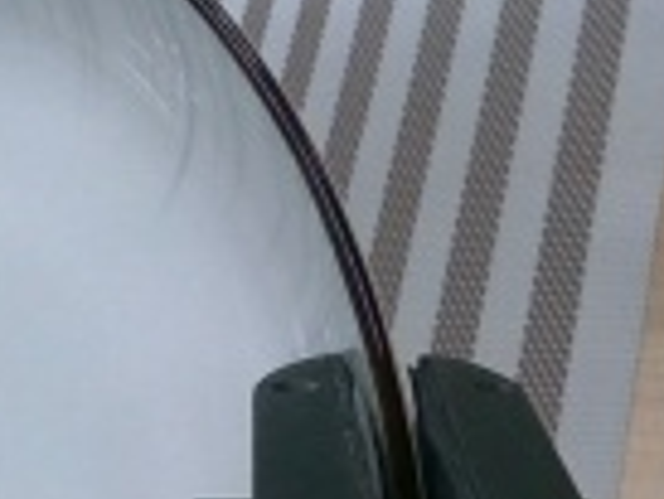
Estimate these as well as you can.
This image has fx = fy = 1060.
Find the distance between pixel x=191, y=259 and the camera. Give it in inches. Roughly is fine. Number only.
5

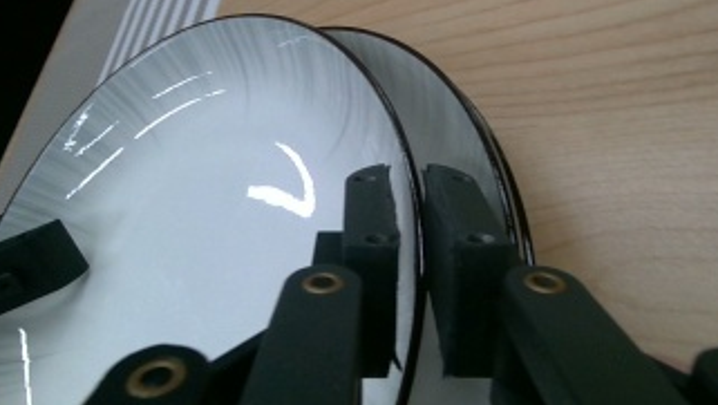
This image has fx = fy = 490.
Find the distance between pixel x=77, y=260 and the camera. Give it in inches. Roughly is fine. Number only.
7

